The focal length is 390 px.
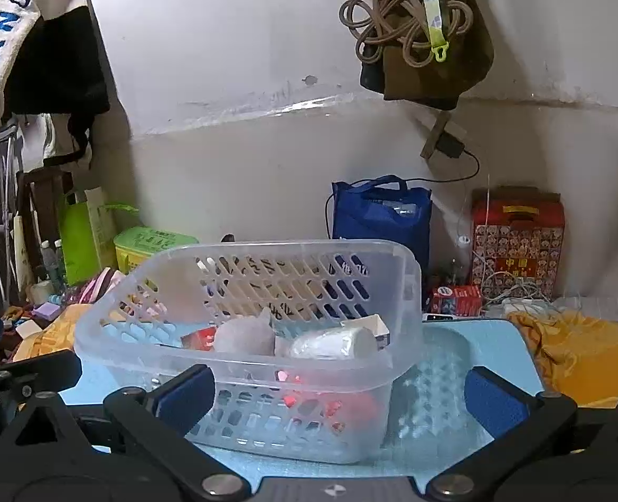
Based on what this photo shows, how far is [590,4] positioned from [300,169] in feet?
3.073

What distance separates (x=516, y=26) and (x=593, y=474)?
3.445 feet

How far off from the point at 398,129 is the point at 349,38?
0.892ft

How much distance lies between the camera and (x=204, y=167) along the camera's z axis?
114.0cm

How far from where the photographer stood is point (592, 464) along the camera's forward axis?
4.7cm

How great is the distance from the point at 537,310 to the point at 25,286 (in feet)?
6.094

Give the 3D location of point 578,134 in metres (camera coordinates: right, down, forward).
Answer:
(0.695, -0.322, 0.822)

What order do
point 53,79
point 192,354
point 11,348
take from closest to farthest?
point 192,354, point 53,79, point 11,348

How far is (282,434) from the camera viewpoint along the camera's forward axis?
0.913 ft

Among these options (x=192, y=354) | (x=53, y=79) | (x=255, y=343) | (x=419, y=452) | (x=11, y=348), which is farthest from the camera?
(x=11, y=348)

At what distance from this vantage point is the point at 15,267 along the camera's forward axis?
1330mm

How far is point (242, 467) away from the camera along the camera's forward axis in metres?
0.295

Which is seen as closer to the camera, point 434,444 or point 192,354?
point 192,354

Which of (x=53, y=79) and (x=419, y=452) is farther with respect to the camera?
(x=53, y=79)

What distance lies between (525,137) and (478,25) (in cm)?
35.9

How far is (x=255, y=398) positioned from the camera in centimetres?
26.0

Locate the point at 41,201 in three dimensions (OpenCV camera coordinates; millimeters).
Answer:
(-1068, -212, 1300)

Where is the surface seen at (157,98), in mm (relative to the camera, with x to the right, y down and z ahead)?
(-473, -473, 1090)

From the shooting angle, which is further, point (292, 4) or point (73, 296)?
point (73, 296)

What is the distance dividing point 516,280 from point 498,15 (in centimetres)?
71.7

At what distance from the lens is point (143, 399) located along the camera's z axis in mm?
90

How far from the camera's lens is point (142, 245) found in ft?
3.821

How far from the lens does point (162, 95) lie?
108.1 cm
